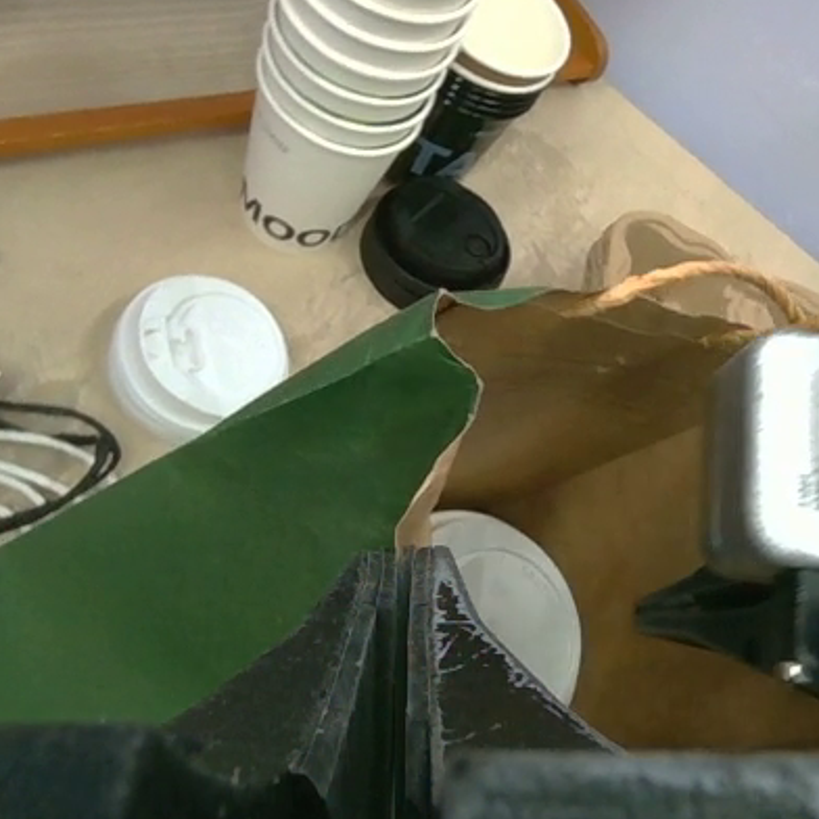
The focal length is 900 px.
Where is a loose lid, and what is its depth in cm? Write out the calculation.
Position in the image: (197, 352)
Endpoints: (117, 397), (262, 304)
Span in the image = sqrt((262 - 117)**2 + (397 - 304)**2) = 172 px
True span ~ 8.8 cm
Distance = focal length * true span / span in the image = 900 * 8.8 / 172 = 46.0 cm
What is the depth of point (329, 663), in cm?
9.3
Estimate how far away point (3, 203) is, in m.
0.467
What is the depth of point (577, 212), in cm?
64.4
